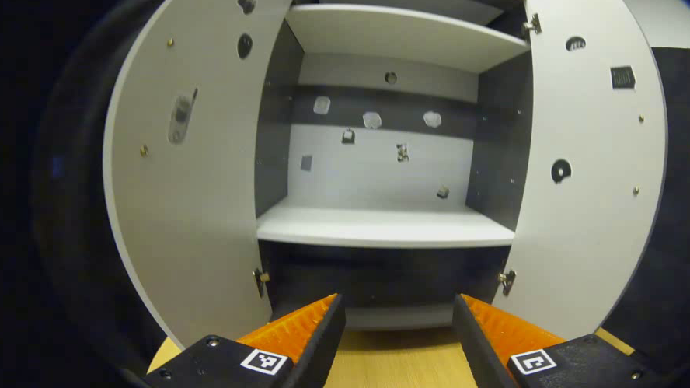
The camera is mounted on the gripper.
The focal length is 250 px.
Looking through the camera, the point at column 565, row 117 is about 23.8 cm away.
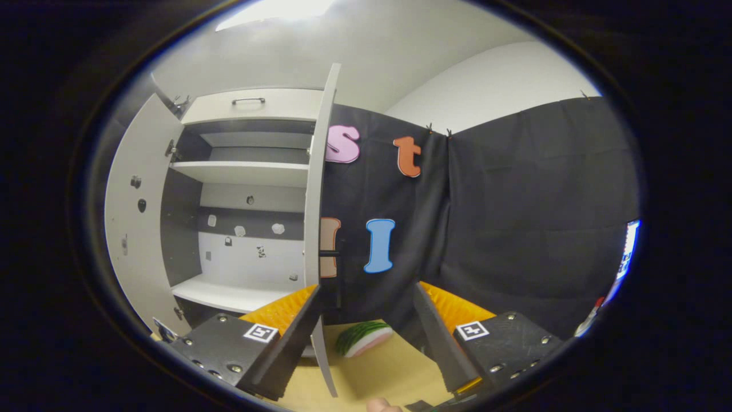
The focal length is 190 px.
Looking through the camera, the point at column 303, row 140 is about 57.9 cm away.
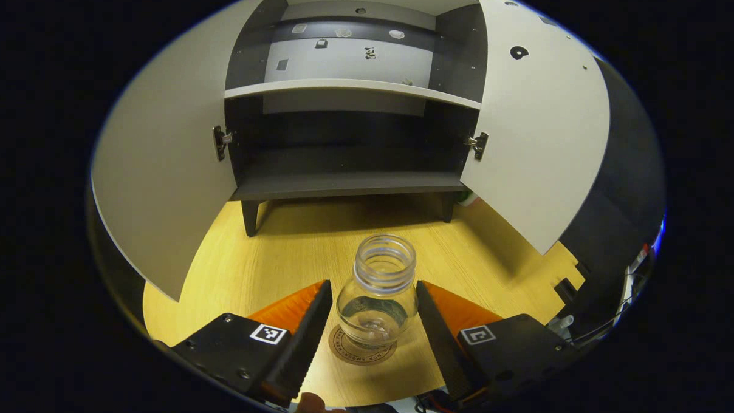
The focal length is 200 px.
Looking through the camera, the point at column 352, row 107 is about 46.0 cm away.
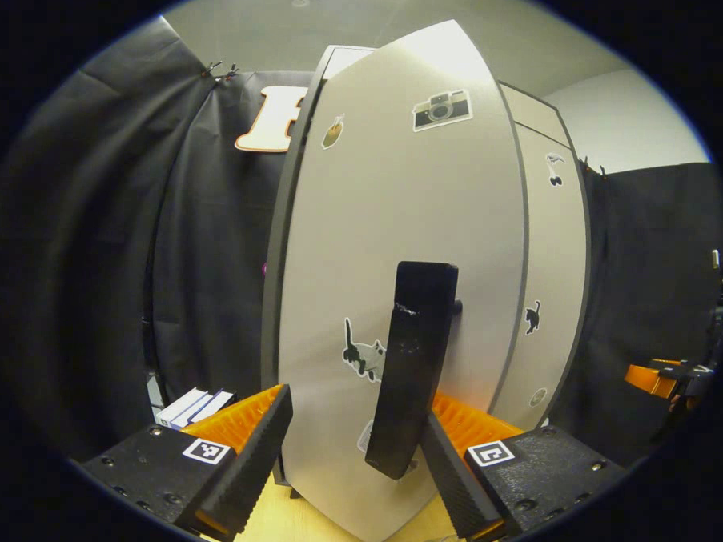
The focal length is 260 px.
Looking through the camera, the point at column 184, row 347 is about 55.7 cm away.
